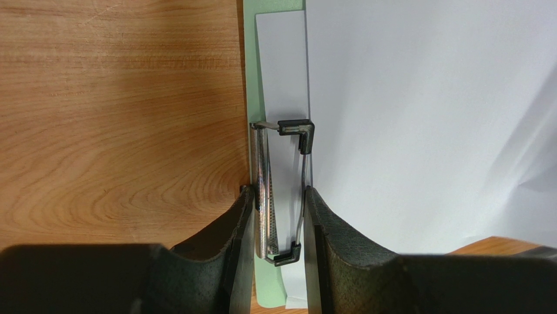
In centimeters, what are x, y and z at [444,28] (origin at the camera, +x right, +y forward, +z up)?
(8.0, 13.9, 6.5)

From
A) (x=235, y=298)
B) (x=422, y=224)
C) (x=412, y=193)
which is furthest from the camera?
(x=422, y=224)

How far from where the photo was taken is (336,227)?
0.093 m

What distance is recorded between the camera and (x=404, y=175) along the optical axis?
0.623ft

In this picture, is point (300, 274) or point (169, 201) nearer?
point (169, 201)

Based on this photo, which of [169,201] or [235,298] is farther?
[169,201]

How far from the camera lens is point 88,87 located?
10.1 centimetres

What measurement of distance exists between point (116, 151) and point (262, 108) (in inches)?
2.52

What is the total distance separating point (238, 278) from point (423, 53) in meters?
0.138

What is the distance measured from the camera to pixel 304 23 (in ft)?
0.379

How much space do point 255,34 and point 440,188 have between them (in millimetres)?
179

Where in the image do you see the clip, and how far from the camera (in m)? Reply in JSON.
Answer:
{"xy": [263, 170], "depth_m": 0.140}

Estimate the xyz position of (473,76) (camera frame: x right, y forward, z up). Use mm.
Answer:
(112, 163, 49)

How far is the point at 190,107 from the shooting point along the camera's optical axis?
118mm

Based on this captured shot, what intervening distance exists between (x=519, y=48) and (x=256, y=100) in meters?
0.160

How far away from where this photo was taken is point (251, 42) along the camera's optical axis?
11.2 cm

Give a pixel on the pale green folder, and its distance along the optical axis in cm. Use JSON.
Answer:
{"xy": [248, 65], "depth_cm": 11.7}

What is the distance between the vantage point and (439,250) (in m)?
0.260

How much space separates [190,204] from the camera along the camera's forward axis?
144 mm
